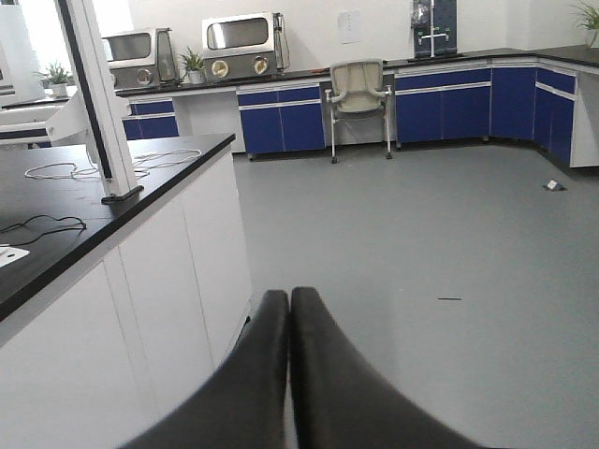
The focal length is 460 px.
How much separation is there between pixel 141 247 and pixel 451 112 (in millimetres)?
3609

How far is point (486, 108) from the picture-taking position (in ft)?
13.22

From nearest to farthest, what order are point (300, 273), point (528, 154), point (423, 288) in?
point (423, 288), point (300, 273), point (528, 154)

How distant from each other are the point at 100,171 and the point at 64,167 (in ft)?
1.64

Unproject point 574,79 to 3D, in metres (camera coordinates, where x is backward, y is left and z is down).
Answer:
(-2.891, -1.774, -0.772)

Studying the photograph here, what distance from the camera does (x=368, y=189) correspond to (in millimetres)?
3333

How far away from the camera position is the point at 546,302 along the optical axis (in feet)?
5.92

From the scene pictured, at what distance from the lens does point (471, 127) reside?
410.7 centimetres

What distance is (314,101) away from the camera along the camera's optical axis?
4228mm

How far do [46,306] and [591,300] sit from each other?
6.143ft

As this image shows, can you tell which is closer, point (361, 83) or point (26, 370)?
point (26, 370)

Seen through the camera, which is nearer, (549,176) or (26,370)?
(26,370)

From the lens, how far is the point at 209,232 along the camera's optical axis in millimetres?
1483

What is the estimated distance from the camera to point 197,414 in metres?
0.08

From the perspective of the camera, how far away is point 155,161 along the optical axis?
4.692 ft

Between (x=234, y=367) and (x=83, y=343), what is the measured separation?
88.2 cm

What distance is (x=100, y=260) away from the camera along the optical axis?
3.011 ft

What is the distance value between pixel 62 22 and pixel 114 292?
560mm

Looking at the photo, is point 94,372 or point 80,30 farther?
point 80,30

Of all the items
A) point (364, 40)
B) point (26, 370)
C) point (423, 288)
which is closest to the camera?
point (26, 370)

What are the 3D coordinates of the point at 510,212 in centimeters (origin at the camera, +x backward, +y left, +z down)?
(-265.7, -126.9, 5.5)

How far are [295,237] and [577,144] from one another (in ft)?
6.35

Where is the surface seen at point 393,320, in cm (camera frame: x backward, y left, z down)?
(-180.3, -41.0, 45.6)
